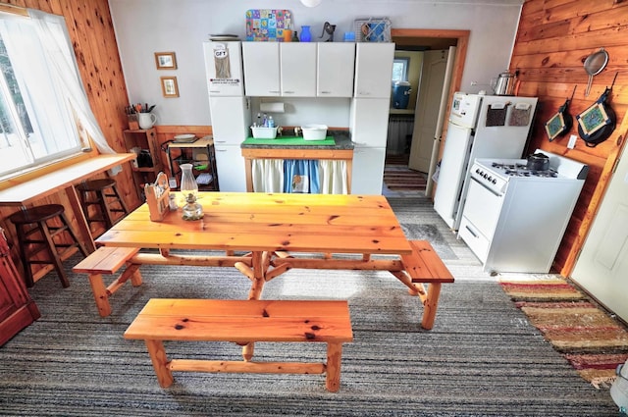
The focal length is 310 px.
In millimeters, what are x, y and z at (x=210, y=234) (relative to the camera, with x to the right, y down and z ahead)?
(-585, 150, 1746)

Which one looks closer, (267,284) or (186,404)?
(186,404)

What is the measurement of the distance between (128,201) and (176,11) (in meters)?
2.32

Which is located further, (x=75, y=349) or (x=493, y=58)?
(x=493, y=58)

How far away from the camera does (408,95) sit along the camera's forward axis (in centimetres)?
666

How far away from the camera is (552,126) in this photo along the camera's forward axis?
2.77 metres

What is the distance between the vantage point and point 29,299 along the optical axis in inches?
83.0

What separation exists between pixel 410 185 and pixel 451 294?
2665 mm

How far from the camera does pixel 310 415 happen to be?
1.55 metres

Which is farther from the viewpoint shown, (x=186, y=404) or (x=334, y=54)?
(x=334, y=54)

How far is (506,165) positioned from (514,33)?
1.77 meters

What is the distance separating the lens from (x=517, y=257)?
2643mm

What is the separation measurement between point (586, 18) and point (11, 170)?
188 inches

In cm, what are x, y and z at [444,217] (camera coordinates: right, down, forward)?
(154, 10, 365)

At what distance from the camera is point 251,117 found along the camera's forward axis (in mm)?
3922

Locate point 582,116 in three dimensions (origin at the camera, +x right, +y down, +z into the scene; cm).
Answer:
(215, -74, 247)

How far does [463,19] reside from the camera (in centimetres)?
346

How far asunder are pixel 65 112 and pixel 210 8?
1896mm

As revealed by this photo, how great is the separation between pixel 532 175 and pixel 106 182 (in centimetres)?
391

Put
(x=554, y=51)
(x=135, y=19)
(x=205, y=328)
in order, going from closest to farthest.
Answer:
(x=205, y=328)
(x=554, y=51)
(x=135, y=19)

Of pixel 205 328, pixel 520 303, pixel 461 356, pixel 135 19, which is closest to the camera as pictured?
pixel 205 328

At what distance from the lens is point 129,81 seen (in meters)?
3.79

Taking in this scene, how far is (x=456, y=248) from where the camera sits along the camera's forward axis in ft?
10.2
